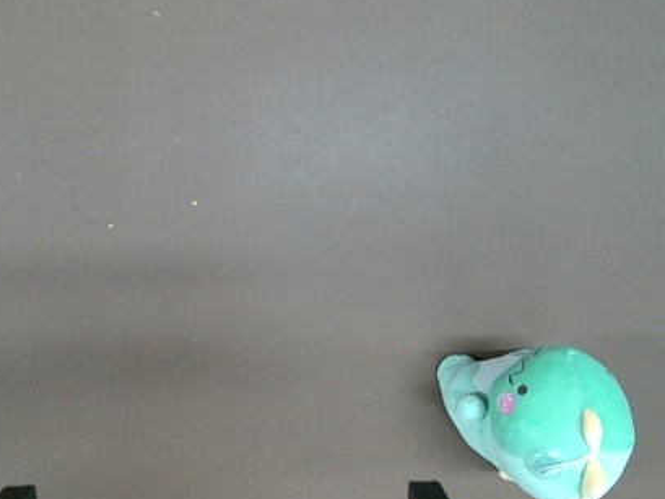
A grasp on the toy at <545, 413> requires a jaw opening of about 0.114m.
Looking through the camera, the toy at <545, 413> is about 0.460m away.
